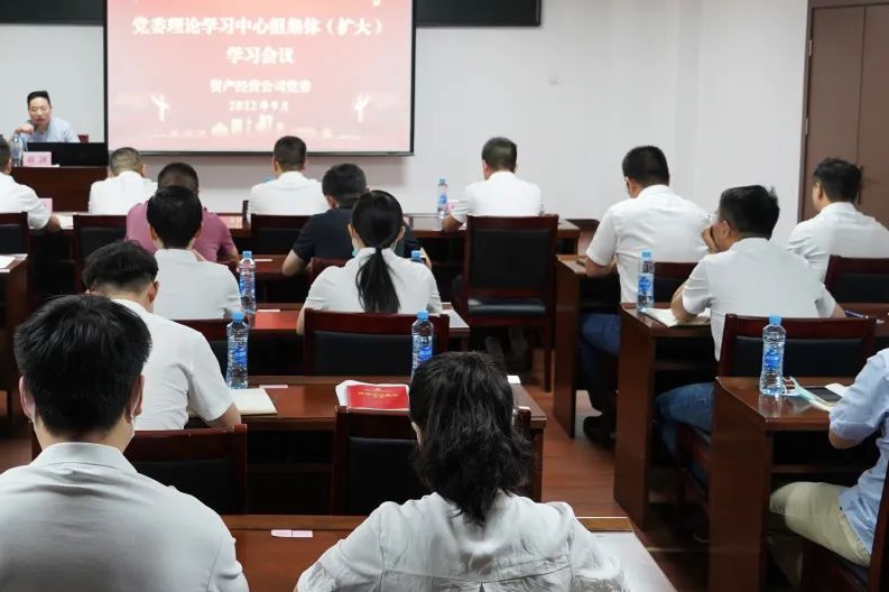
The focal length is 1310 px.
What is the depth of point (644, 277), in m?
5.266
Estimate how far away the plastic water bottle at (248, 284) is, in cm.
549.6
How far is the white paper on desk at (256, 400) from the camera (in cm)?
351.8
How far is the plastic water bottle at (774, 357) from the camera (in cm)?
373.8
